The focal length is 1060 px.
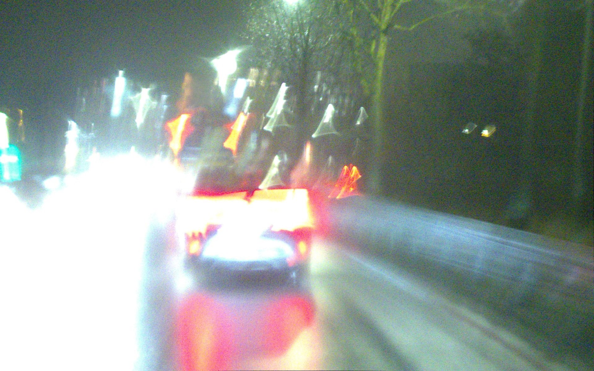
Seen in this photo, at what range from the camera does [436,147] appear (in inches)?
1750

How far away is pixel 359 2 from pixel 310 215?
48.3 ft

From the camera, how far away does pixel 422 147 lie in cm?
4424

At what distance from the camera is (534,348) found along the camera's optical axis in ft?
28.5

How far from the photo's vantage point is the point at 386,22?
26279mm

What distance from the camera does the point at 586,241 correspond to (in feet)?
67.3

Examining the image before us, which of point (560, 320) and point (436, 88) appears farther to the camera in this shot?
point (436, 88)

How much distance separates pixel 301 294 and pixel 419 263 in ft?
11.4

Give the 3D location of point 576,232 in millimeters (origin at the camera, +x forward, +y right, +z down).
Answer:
(25454, 6755, 1211)

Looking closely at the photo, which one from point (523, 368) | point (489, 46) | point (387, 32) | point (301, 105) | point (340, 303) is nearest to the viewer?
point (523, 368)

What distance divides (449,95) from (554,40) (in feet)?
93.4

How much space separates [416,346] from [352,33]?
1907 centimetres

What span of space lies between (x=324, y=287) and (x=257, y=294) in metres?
0.86

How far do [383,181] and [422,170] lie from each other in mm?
18852

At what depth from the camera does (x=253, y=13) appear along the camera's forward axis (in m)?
38.4

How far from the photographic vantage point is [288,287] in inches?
524

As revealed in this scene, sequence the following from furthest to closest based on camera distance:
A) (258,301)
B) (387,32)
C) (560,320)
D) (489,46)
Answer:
(489,46) → (387,32) → (258,301) → (560,320)

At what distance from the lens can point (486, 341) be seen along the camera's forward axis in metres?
9.44

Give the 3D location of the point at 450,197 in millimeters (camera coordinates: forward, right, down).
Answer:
(43183, 6341, 640)

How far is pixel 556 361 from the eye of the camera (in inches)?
314

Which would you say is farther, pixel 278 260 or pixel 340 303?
pixel 278 260

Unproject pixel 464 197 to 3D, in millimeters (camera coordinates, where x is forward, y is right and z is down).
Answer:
(43145, 6897, 645)

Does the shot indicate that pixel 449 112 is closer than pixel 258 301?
No
